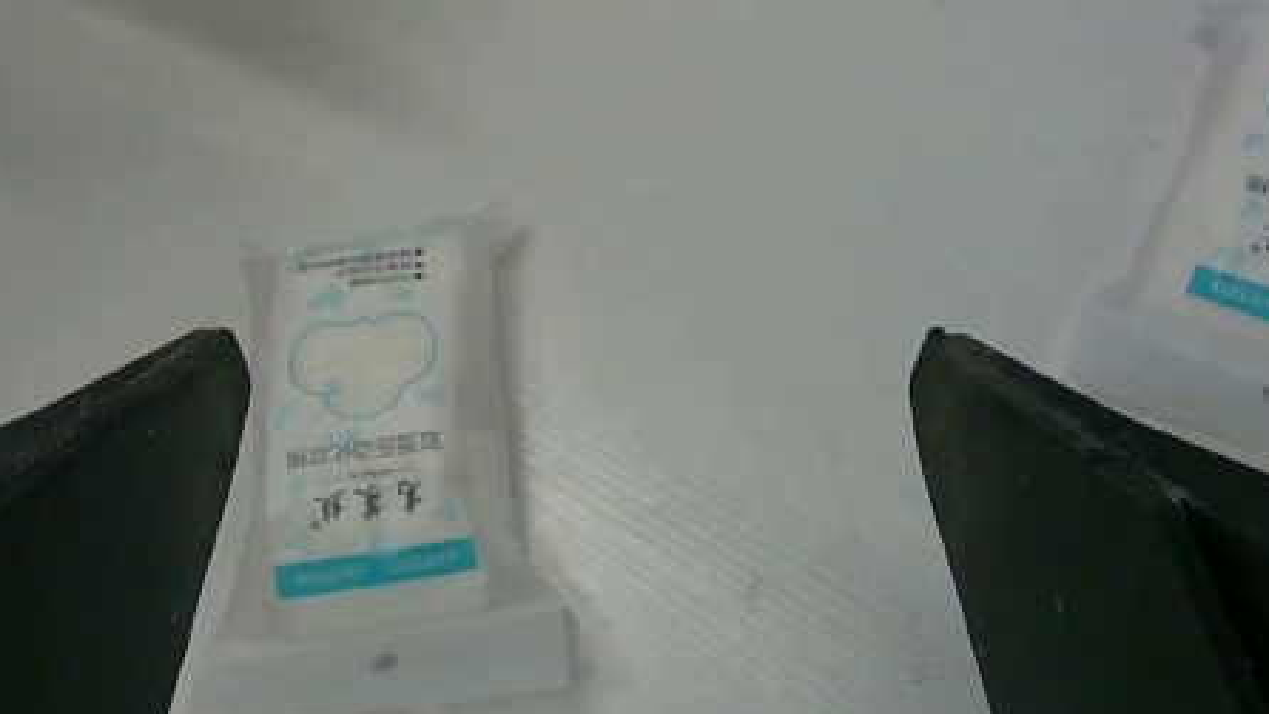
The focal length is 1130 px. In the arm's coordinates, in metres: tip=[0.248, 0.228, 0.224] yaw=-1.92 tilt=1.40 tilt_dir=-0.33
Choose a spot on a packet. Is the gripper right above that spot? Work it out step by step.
Packet: at (388, 593)
Where the gripper would land: (689, 644)
Offset right in the image: about -0.085 m
Offset up in the image: about 0.011 m
Image right, in the arm's axes = (cos(yaw), sin(yaw)) = (cos(-1.92), sin(-1.92)) = (-0.342, -0.940)
Image up, in the arm's axes = (-sin(yaw), cos(yaw)) = (0.940, -0.342)
Move = offset right * image right + offset up * image up = -0.085 * (-0.342, -0.940) + 0.011 * (0.940, -0.342) = (0.039, 0.076) m
New position = tip + move = (0.248, 0.228) + (0.039, 0.076) = (0.287, 0.304) m
Length of the move = sqrt(0.039^2 + 0.076^2) = 0.085 m
Lined up (within 0.02 m)? 0.085 >= 0.02, so no
